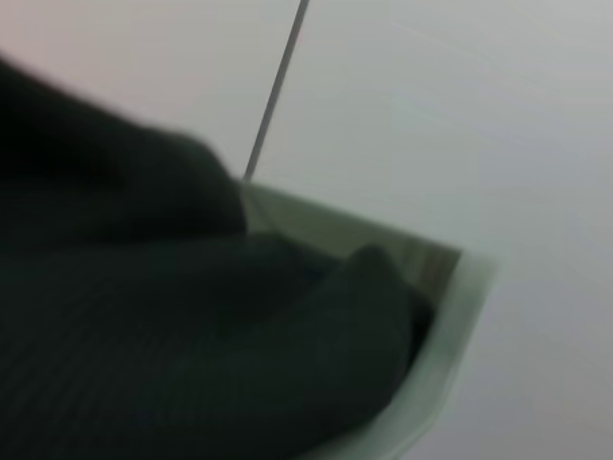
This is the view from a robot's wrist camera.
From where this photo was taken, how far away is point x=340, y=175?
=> That's 485 millimetres.
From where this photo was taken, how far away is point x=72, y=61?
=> That's 438 millimetres.
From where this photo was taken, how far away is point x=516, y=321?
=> That's 516 millimetres.
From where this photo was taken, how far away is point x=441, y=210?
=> That's 500 millimetres.
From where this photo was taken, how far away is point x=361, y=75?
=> That's 480 millimetres.
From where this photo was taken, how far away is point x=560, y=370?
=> That's 525 millimetres.
